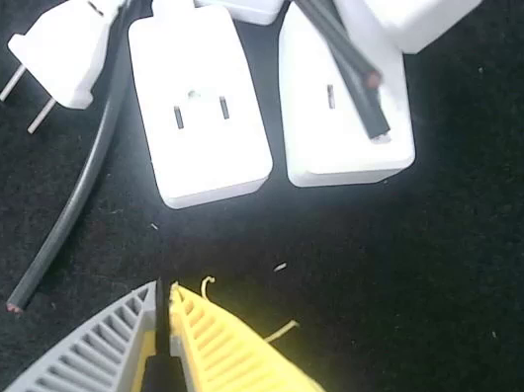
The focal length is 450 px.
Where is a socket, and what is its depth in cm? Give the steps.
Location: (197, 118)
Opposite edges: (141, 113), (253, 87)
Span in the image = √((253 - 141)² + (113 - 87)²) = 115 px
True span ≈ 3.1 cm
Depth = focal length × true span / span in the image = 450 × 3.1 / 115 = 12.1 cm
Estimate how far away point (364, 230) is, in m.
0.136
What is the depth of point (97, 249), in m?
0.132
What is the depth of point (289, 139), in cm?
13.1
